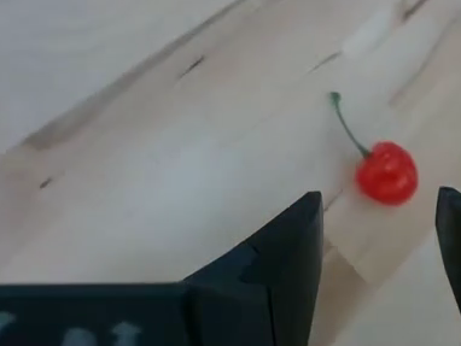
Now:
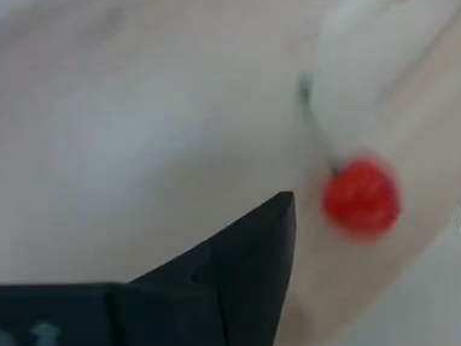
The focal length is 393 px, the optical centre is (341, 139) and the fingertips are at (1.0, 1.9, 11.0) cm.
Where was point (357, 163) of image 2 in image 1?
[380, 144]
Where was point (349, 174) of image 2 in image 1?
[372, 154]
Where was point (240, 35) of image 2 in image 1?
[282, 64]
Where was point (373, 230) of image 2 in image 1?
[394, 196]
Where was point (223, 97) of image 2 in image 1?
[274, 110]
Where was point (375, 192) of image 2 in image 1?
[392, 165]
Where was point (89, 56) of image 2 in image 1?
[185, 89]
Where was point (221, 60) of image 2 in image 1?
[270, 84]
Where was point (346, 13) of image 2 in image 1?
[359, 39]
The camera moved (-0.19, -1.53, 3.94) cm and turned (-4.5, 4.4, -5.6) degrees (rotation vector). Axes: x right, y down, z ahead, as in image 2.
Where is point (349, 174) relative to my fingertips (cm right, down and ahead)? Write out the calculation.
Same point in image 1: (372, 154)
Lens distortion: small
Corrected for the turn = (372, 154) rotated by (4.5, -4.4, 5.6) degrees = (342, 125)
Shift in y = 125 − 174 = -49 px
Pixels from centre = 125 − 139 = -14 px
Depth = (focal length × move down − pixels from centre × move ahead) ÷ shift = (393 × (-1.53) − (-14) × 3.94) ÷ (-49) = (-601.29 − (-55.16)) ÷ (-49) = -546.13 ÷ (-49) = 11.1 cm
Right of the camera = (x − centre x) × depth ÷ focal length = (349 − 341) × 11.1 ÷ 393 = 0.2 cm
Down from the camera = (y − centre y) × depth ÷ focal length = (174 − 139) × 11.1 ÷ 393 = 1.0 cm
From the fingertips = (right, down, depth) − fingertips = (0.2, 1.0, 11.1) − (1.0, 1.9, 11.0) = (-0.8, -0.9, 0.1) cm
Between the fingers? yes
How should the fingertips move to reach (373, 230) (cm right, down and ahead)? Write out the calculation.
Same point in image 1: (394, 196)
Lens distortion: small
Corrected for the turn = (394, 196) rotated by (4.5, -4.4, 5.6) degrees = (359, 168)
Shift in y = 168 − 230 = -62 px
Pixels from centre = 168 − 139 = 29 px
Depth = (focal length × move down − pixels from centre × move ahead) ÷ shift = (393 × (-1.53) − 29 × 3.94) ÷ (-62) = (-601.29 − 114.26) ÷ (-62) = -715.55 ÷ (-62) = 11.5 cm
Right of the camera = (x − centre x) × depth ÷ focal length = (373 − 341) × 11.5 ÷ 393 = 0.9 cm
Down from the camera = (y − centre y) × depth ÷ focal length = (230 − 139) × 11.5 ÷ 393 = 2.7 cm
From the fingertips = (right, down, depth) − fingertips = (0.9, 2.7, 11.5) − (1.0, 1.9, 11.0) = (-0.1, 0.8, 0.5) cm
Between the fingers? yes
